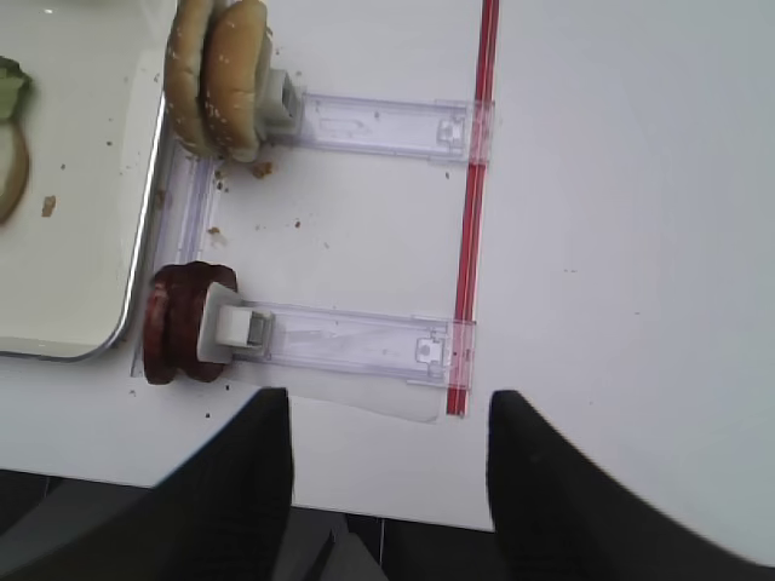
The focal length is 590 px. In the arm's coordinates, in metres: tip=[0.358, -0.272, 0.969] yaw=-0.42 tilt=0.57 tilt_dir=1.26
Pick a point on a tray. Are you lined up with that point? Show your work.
Tray: pixel (92, 55)
Where the gripper would land: (413, 402)
Gap right in the picture ≈ -0.200 m
Gap up in the picture ≈ 0.212 m
Picture right, in the arm's axes = (cos(yaw), sin(yaw)) = (cos(-0.42), sin(-0.42)) = (0.913, -0.408)
Picture up, in the arm's axes = (-sin(yaw), cos(yaw)) = (0.408, 0.913)
Move = gap right × picture right + gap up × picture up = -0.200 × (0.913, -0.408) + 0.212 × (0.408, 0.913) = (-0.096, 0.275) m
Target = tip + move = (0.358, -0.272) + (-0.096, 0.275) = (0.262, 0.003) m
Length of the move = √((-0.096)² + 0.275²) = 0.291 m
Lined up (within 0.02 m)? 0.291 ≥ 0.02, so no
